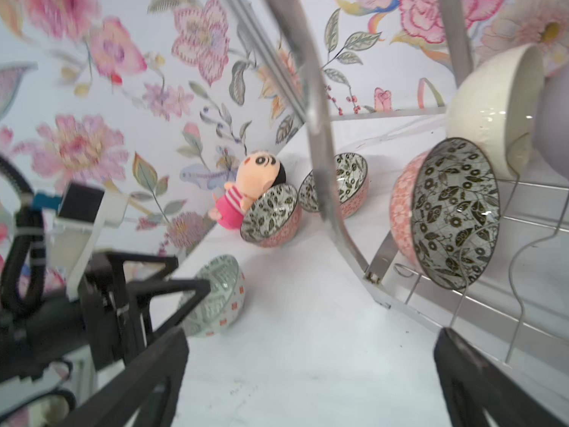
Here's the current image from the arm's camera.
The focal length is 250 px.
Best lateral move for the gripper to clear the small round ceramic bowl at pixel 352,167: left.
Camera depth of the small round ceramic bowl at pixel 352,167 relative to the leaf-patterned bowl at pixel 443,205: farther.
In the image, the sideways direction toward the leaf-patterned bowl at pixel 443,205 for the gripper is right.
